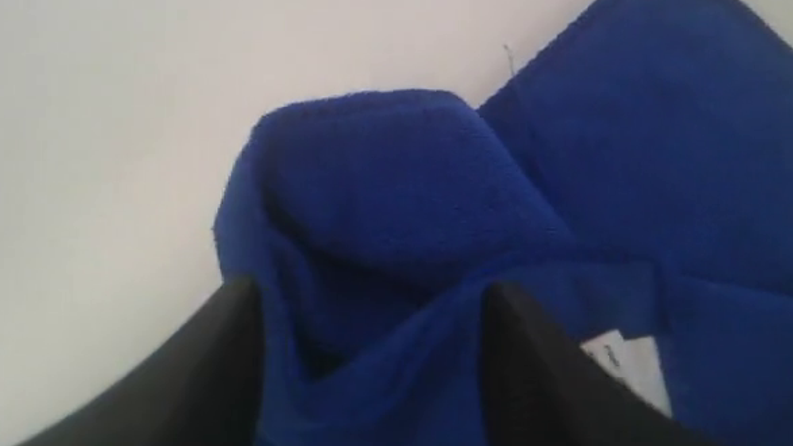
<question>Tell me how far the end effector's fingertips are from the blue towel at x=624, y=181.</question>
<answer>13.7 centimeters.</answer>
